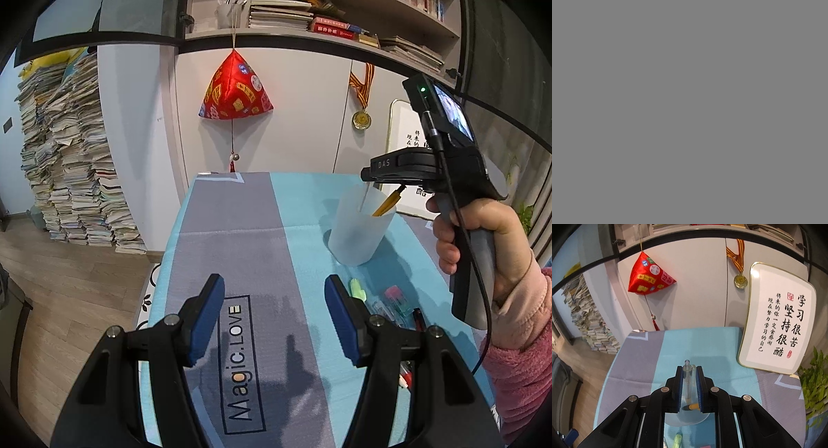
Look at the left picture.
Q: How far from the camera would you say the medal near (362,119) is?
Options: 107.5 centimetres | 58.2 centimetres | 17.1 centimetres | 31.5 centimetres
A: 58.2 centimetres
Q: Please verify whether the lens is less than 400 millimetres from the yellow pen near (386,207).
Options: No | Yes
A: Yes
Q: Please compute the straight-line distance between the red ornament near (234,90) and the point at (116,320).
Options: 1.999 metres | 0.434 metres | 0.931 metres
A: 0.931 metres
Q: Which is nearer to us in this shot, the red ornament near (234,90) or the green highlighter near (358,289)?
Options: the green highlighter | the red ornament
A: the green highlighter
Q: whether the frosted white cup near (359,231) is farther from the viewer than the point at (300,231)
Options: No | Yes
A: No
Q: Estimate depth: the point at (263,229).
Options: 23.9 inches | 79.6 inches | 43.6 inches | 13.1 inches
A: 13.1 inches
